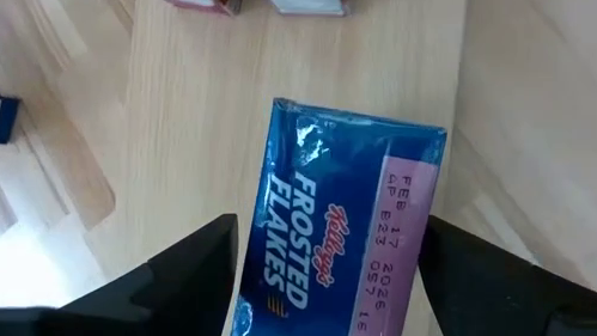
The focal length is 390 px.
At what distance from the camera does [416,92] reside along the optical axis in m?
0.207

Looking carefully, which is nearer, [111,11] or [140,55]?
[140,55]

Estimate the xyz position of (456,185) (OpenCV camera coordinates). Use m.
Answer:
(0.100, 0.011, 0.245)

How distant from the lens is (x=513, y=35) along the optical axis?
0.237 meters

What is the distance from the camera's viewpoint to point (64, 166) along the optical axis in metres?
0.311

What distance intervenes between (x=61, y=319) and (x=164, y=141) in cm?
21.6

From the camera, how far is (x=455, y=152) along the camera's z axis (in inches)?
9.64

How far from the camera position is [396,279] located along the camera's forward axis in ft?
0.293

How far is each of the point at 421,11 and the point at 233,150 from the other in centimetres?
13.0

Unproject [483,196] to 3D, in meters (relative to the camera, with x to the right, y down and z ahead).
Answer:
(0.116, 0.018, 0.241)

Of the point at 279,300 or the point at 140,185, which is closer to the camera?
the point at 279,300

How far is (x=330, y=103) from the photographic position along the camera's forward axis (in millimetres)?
218

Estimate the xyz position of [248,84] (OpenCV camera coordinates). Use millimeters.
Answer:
(-30, -49, 229)

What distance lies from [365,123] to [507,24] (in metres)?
0.202

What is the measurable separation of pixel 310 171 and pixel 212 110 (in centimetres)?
15.5

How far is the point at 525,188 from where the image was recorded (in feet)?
0.775

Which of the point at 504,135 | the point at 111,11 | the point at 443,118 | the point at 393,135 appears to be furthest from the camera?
the point at 111,11

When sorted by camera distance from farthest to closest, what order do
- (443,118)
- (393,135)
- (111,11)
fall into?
(111,11)
(443,118)
(393,135)

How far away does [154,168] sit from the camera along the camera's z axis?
0.242 m

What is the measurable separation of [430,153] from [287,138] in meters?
0.034

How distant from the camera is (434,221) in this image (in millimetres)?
99

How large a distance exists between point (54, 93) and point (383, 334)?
328 millimetres

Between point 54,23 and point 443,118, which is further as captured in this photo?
point 54,23
